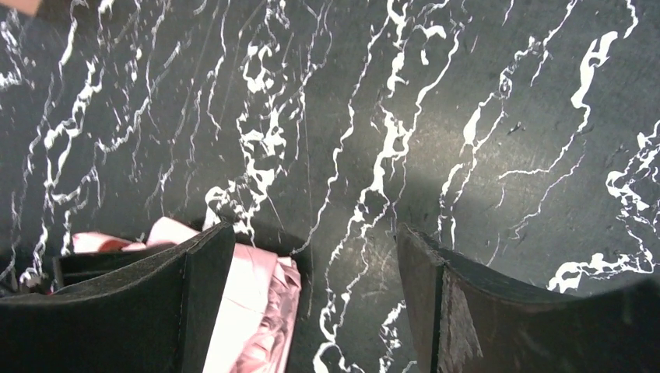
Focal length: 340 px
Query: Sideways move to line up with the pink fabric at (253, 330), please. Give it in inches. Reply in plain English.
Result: Should be 1.7 inches left.
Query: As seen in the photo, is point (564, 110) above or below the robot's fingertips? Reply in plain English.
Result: In the photo, point (564, 110) is above the robot's fingertips.
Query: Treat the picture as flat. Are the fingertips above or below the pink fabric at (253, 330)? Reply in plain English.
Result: In the picture, the fingertips are above the pink fabric at (253, 330).
